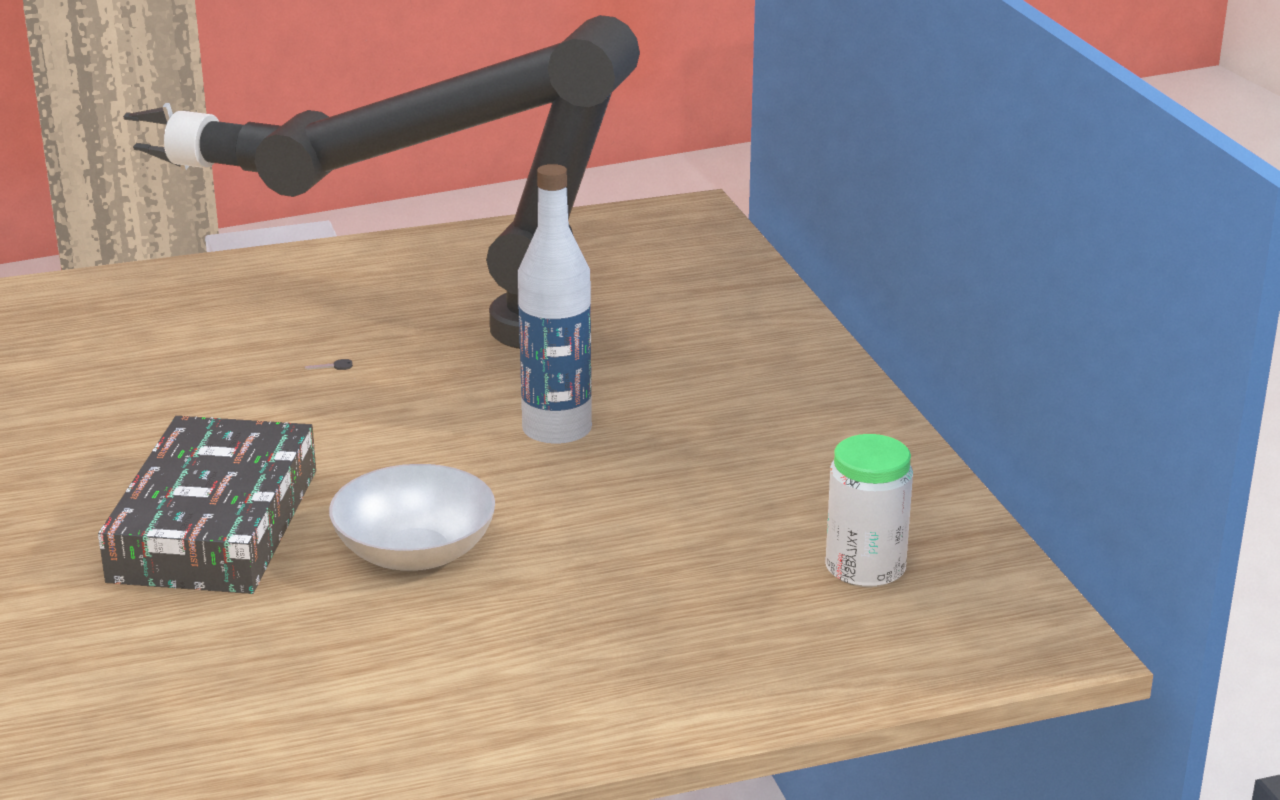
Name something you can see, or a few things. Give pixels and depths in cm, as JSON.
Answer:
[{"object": "jar", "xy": [869, 510], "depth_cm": 198.1}, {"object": "key", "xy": [336, 365], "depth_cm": 242.2}]

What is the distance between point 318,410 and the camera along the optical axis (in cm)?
233.5

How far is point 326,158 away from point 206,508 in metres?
0.561

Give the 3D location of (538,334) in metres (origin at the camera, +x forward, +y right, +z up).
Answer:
(2.212, -0.106, 0.069)

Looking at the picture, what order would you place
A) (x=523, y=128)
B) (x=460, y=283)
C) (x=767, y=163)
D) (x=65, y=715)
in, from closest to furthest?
1. (x=65, y=715)
2. (x=460, y=283)
3. (x=767, y=163)
4. (x=523, y=128)

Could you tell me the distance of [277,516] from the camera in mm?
2082

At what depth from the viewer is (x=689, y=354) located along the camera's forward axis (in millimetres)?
2454

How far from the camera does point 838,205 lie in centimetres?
260.2

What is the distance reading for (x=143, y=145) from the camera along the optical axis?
8.435ft

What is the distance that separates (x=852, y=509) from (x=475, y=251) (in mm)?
877

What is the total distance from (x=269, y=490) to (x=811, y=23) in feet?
3.138

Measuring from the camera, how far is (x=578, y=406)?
226.0 cm

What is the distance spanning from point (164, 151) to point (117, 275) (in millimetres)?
183

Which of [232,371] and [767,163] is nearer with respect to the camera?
[232,371]

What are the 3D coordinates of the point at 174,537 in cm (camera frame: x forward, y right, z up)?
(199.8, -44.1, -13.0)

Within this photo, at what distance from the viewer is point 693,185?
17.075ft

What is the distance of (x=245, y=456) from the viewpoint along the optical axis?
83.91 inches

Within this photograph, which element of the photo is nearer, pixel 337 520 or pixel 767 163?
pixel 337 520
